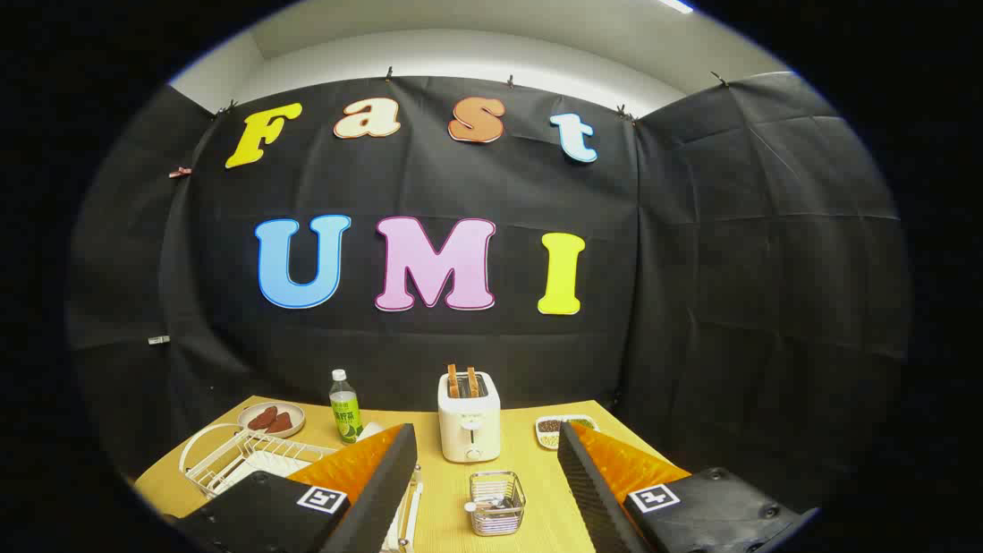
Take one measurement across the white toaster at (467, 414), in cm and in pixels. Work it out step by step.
Real span ≈ 11.6 cm
Edge pixels: (437, 414), (500, 414)
Apparent span = 500 - 437 = 63 px
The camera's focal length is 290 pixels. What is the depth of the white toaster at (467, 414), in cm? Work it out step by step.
Depth = focal length · real span / apparent span = 290 · 11.6 / 63 = 53.4 cm
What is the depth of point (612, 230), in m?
0.957
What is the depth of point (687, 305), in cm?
84.7
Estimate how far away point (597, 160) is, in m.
0.910
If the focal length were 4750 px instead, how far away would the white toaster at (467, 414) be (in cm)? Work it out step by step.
Depth = focal length · real span / apparent span = 4750 · 11.6 / 63 = 874.6 cm
